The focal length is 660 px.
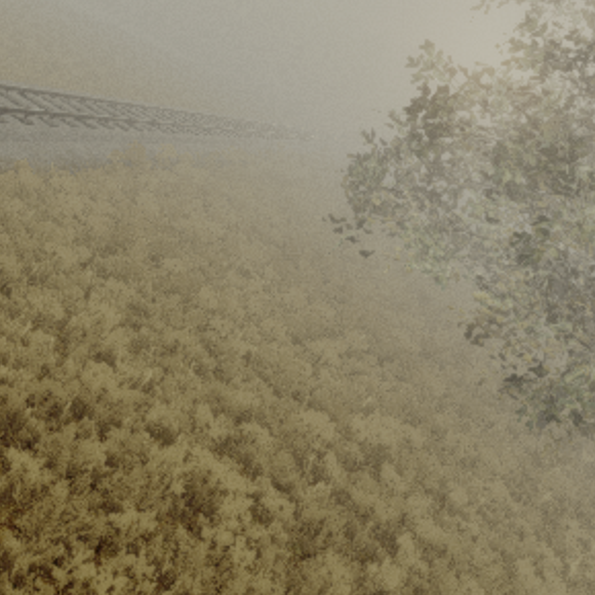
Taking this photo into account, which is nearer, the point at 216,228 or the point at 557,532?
the point at 557,532

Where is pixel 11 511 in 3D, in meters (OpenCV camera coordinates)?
(-2.84, 2.07, 6.54)

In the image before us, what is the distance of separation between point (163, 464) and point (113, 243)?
6.05 metres

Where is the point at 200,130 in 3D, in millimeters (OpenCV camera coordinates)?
(-4342, -7399, 27788)

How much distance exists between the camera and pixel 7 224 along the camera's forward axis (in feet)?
36.9

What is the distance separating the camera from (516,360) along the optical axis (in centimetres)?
2205

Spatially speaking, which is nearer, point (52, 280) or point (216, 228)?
point (52, 280)

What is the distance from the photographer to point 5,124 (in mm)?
14409

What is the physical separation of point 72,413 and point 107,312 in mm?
1948

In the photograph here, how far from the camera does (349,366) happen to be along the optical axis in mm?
14171

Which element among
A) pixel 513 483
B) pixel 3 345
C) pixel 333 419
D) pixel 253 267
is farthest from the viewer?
pixel 253 267

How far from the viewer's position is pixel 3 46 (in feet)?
75.2

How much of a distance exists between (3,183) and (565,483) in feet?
40.7

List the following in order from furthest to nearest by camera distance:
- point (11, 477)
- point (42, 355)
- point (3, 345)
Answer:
point (42, 355) > point (3, 345) > point (11, 477)

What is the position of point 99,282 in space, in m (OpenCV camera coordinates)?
(-3.51, -0.30, 11.27)

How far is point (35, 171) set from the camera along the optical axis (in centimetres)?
1376

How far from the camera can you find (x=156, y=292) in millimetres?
11903

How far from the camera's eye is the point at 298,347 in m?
13.4

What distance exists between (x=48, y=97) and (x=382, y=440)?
1409cm

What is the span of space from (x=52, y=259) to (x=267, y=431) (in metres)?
4.45

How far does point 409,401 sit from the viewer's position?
14.5m

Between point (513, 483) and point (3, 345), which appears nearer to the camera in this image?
point (3, 345)
